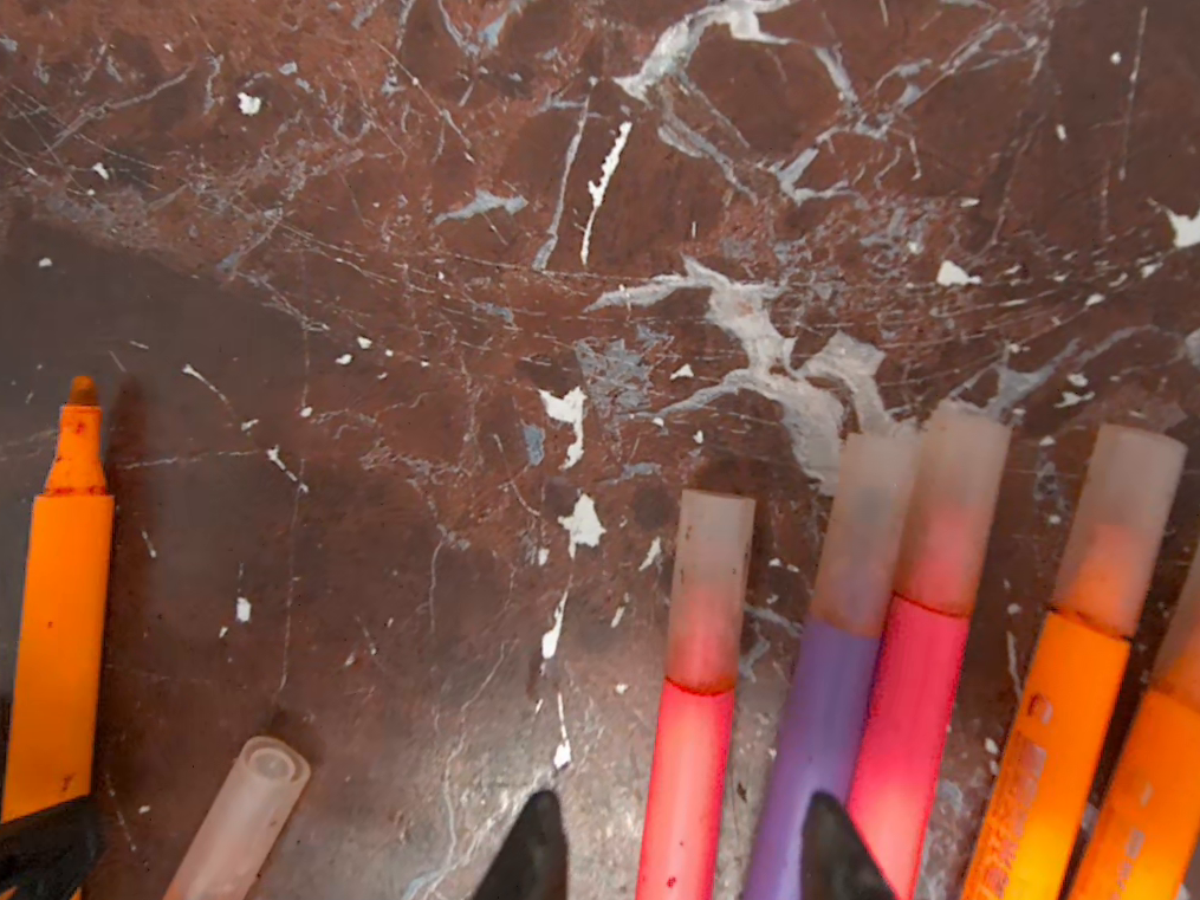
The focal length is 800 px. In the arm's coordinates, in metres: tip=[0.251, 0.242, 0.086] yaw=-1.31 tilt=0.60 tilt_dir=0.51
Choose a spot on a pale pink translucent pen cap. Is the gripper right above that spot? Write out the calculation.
Pale pink translucent pen cap: at (271, 772)
Going straight down, the gripper lands at: (716, 685)
Error right in the image ≈ -0.097 m
Error up in the image ≈ -0.021 m
Image right, in the arm's axes = (cos(yaw), sin(yaw)) = (cos(-1.31), sin(-1.31)) = (0.258, -0.966)
Image up, in the arm's axes = (-sin(yaw), cos(yaw)) = (0.966, 0.258)
Move = error right × image right + error up × image up = -0.097 × (0.258, -0.966) + (-0.021) × (0.966, 0.258) = (-0.045, 0.088) m
Target = tip + move = (0.251, 0.242) + (-0.045, 0.088) = (0.206, 0.330) m
Distance to move = √((-0.045)² + 0.088²) = 0.099 m
Lined up (within 0.02 m)? 0.099 ≥ 0.02, so no
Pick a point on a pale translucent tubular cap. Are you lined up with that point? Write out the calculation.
Pale translucent tubular cap: at (1122, 506)
Going straight down, the gripper lands at: (716, 685)
Error right in the image ≈ 0.078 m
Error up in the image ≈ 0.032 m
Image right, in the arm's axes = (cos(yaw), sin(yaw)) = (cos(-1.31), sin(-1.31)) = (0.258, -0.966)
Image up, in the arm's axes = (-sin(yaw), cos(yaw)) = (0.966, 0.258)
Move = error right × image right + error up × image up = 0.078 × (0.258, -0.966) + 0.032 × (0.966, 0.258) = (0.051, -0.067) m
Target = tip + move = (0.251, 0.242) + (0.051, -0.067) = (0.302, 0.175) m
Distance to move = √(0.051² + (-0.067)²) = 0.084 m
Lined up (within 0.02 m)? 0.084 ≥ 0.02, so no
